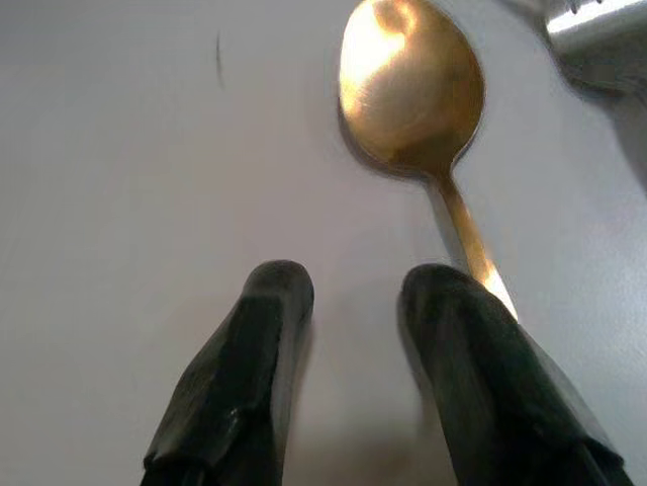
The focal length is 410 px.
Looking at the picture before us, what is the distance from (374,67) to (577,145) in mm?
61

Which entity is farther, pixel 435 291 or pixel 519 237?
pixel 519 237

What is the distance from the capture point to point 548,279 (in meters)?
0.106

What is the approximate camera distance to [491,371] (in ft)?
0.206

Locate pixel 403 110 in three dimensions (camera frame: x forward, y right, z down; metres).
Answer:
(0.120, 0.022, -0.038)

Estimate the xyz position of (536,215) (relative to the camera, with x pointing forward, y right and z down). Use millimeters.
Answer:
(112, 57, -7)

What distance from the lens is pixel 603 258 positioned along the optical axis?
0.344 feet

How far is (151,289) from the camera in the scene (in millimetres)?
130

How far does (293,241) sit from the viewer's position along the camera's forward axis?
0.124 metres

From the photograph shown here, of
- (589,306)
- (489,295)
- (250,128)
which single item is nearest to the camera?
(489,295)

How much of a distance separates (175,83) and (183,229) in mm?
64

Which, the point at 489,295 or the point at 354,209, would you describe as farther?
the point at 354,209

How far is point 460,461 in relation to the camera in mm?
70

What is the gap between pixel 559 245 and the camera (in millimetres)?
108

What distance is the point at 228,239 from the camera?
129 millimetres

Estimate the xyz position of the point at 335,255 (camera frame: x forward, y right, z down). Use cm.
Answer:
(12.0, 0.2, 0.4)

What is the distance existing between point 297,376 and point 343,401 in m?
0.014

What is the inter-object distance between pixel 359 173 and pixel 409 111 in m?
0.023

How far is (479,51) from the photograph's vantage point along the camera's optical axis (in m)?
0.125

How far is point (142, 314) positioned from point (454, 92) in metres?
0.114

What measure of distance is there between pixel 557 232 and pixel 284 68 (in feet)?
0.333

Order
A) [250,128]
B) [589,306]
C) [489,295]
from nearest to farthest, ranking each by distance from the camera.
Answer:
[489,295] < [589,306] < [250,128]
